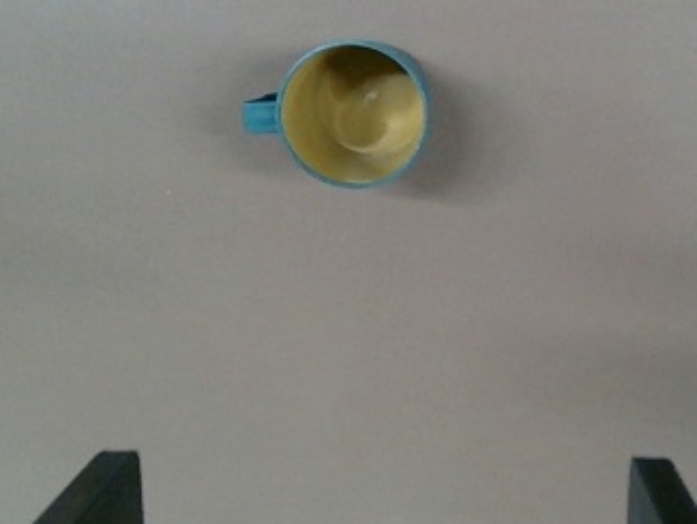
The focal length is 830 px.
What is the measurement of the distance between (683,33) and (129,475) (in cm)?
46.7

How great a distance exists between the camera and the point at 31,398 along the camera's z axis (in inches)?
25.63

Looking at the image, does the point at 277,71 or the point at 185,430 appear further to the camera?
the point at 185,430

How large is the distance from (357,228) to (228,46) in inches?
5.90

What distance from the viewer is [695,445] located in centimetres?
58.5

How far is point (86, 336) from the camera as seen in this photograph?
2.066 ft

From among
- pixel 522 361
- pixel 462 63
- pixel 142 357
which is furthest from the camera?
pixel 142 357

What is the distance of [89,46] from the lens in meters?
0.568

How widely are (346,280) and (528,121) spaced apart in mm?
167

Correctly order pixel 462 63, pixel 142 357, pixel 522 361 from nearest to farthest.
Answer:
pixel 462 63, pixel 522 361, pixel 142 357

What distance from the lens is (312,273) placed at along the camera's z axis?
1.938 feet

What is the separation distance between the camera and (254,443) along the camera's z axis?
2.083 ft

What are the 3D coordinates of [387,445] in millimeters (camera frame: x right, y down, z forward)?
(30, 132, 620)

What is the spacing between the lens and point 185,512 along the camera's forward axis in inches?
25.97

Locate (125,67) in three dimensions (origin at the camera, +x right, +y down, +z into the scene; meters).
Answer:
(-0.149, -0.132, 0.568)

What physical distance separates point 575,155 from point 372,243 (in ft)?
0.497

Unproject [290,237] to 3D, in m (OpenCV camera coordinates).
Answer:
(-0.038, -0.018, 0.585)

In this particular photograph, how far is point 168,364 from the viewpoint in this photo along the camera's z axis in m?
0.627

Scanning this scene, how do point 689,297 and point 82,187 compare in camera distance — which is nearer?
point 689,297

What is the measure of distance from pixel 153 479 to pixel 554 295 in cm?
32.8

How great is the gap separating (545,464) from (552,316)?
113 mm

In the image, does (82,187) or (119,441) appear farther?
(119,441)

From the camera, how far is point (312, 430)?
62.5 cm
